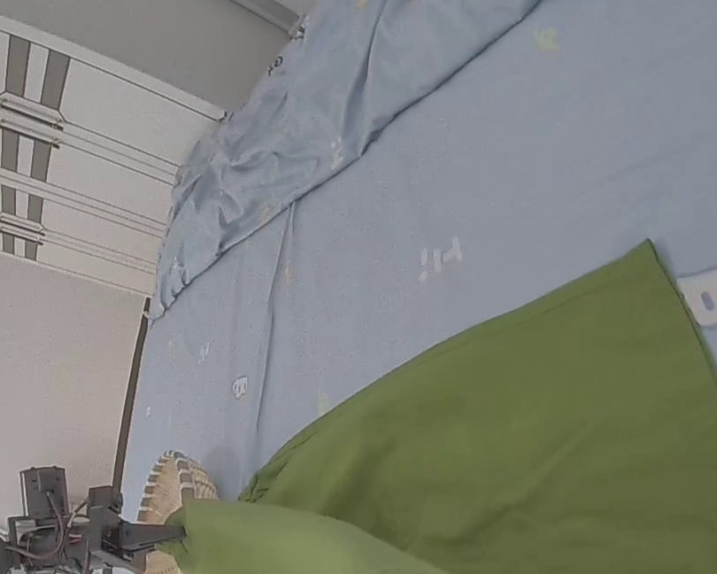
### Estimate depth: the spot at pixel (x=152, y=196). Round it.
1.7m

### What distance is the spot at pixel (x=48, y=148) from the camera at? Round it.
1.4m

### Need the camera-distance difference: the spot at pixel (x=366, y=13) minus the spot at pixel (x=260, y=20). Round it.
-0.9m

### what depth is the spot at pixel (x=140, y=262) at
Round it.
2.1m

